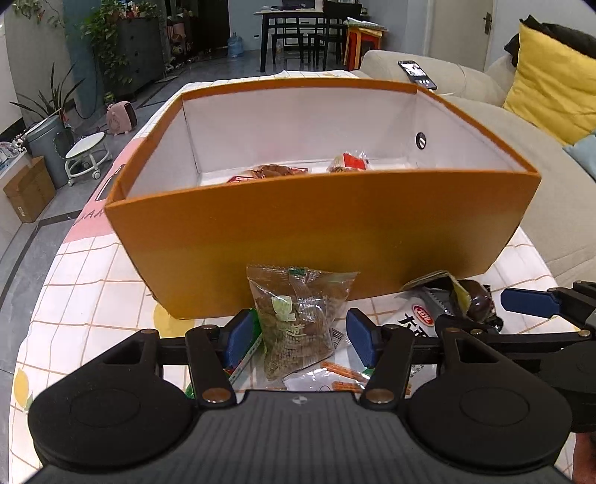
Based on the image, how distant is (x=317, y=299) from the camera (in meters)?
0.153

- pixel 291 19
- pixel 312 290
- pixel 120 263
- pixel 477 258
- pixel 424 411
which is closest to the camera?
pixel 424 411

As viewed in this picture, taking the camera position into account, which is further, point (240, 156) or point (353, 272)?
point (240, 156)

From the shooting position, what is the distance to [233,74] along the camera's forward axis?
2656 mm

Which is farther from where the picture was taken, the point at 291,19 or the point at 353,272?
the point at 291,19

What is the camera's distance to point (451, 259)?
7.81 inches

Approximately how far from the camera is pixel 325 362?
0.167 metres

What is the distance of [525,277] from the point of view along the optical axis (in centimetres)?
22.3

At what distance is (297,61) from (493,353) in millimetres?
4106

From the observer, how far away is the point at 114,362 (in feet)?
0.230

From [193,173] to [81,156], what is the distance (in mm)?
1302

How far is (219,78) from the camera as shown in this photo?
256.1cm

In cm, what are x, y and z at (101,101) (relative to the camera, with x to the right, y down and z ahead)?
(-202.3, -152.1, 200.1)

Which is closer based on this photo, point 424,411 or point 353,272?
point 424,411

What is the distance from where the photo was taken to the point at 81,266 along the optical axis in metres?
0.236

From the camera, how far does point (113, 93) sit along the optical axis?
81.11 inches

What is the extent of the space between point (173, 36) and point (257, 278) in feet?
18.232

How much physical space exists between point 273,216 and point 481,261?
0.633 feet

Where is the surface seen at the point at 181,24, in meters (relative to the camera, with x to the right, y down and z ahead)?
(-2.177, -4.148, 3.491)

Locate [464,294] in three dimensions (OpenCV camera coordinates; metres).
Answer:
(0.100, 0.027, 0.146)

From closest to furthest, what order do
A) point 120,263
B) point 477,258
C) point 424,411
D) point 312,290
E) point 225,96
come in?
1. point 424,411
2. point 312,290
3. point 477,258
4. point 120,263
5. point 225,96

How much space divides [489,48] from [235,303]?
126.83 inches

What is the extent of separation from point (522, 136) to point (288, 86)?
667 mm
